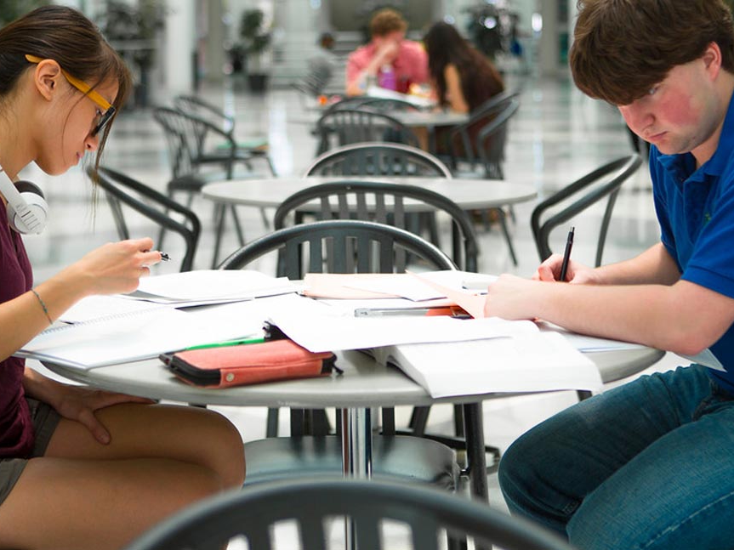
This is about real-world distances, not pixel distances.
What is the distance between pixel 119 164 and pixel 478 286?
9.56m

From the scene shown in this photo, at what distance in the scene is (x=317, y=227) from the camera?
256 cm

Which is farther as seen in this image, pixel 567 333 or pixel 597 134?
pixel 597 134

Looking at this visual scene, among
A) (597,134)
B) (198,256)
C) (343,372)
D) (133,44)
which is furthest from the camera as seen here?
(133,44)

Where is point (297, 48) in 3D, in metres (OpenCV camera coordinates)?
(-1.71, -5.56, 31.22)

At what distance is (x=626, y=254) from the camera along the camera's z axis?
6429 millimetres

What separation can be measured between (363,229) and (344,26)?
3411cm

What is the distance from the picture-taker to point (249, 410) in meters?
3.92

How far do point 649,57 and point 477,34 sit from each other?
74.0 ft

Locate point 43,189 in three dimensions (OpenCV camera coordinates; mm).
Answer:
(-2462, -656, 9786)

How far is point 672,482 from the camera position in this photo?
5.54ft

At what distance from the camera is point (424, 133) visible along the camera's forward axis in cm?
765

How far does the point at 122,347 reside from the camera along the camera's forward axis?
1720 mm

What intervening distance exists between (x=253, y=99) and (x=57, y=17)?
67.5ft

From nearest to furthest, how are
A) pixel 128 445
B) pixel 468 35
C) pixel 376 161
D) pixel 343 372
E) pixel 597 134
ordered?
pixel 343 372
pixel 128 445
pixel 376 161
pixel 597 134
pixel 468 35

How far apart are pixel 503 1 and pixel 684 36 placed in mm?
29747

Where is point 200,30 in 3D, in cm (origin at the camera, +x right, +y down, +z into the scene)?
(-412, -606, 3153)

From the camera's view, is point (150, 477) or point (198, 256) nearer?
point (150, 477)

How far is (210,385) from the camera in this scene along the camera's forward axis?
1.54 meters

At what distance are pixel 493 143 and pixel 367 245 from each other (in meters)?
4.28

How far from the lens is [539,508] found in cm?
202

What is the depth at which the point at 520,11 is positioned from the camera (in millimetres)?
31610

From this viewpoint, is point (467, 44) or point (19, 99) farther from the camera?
point (467, 44)
